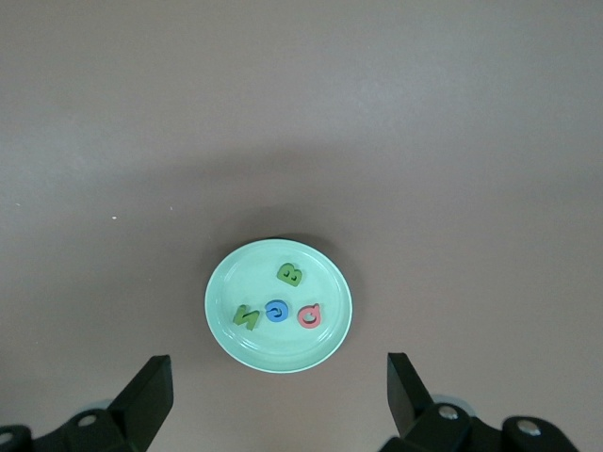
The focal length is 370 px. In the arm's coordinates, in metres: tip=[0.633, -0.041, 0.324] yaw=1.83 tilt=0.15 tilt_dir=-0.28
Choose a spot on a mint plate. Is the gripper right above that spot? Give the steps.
Mint plate: pixel (226, 324)
Going straight down, the gripper lands at: (311, 213)
Error right in the image: about -0.120 m
Error up in the image: about -0.157 m
Image right, in the arm's axes = (cos(yaw), sin(yaw)) = (cos(1.83), sin(1.83)) = (-0.256, 0.967)
Image up, in the arm's axes = (-sin(yaw), cos(yaw)) = (-0.967, -0.256)
Move = error right * image right + error up * image up = -0.120 * (-0.256, 0.967) + (-0.157) * (-0.967, -0.256) = (0.183, -0.076) m
Goal = tip + move = (0.633, -0.041) + (0.183, -0.076) = (0.816, -0.117) m
Length of the move = sqrt(0.183^2 + (-0.076)^2) = 0.198 m
Lined up (within 0.02 m)? 0.198 >= 0.02, so no
